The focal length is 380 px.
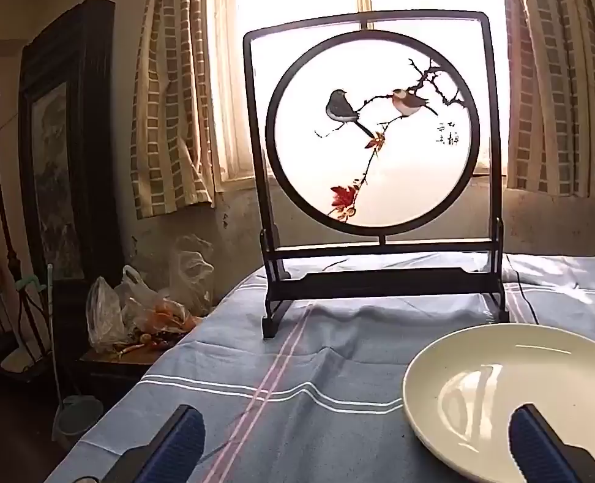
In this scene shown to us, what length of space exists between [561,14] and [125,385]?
179.0cm

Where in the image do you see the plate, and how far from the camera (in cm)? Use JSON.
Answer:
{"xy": [477, 404], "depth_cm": 30.9}

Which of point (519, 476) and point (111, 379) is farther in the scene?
point (111, 379)

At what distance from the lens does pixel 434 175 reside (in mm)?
503

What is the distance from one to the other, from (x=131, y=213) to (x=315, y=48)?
1.293 m

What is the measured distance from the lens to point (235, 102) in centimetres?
137.8

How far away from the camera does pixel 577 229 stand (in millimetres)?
1008

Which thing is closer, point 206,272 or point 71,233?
point 206,272

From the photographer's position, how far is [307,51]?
0.481 m

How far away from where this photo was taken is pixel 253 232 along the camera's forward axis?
1400mm

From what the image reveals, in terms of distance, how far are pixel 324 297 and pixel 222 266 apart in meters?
0.948

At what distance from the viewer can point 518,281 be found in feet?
1.909

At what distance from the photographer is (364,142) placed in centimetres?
50.9

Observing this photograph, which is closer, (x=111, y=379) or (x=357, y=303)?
(x=357, y=303)

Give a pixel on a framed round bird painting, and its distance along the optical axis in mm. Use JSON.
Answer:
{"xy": [377, 147], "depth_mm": 509}

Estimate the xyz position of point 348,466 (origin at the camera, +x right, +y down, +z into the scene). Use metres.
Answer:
(0.038, 0.187, 0.272)

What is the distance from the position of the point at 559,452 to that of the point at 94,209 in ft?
5.239

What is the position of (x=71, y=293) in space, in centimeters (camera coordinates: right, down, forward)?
(-101.3, 18.2, 145.2)

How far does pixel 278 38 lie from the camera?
0.496 m
